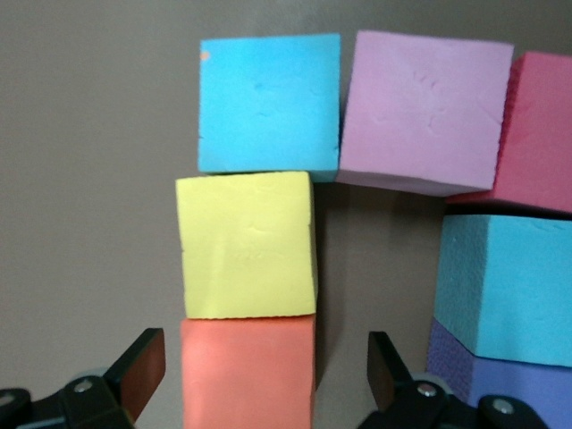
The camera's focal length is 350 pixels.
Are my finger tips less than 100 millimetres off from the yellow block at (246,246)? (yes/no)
Yes
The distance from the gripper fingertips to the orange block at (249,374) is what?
0.6 inches
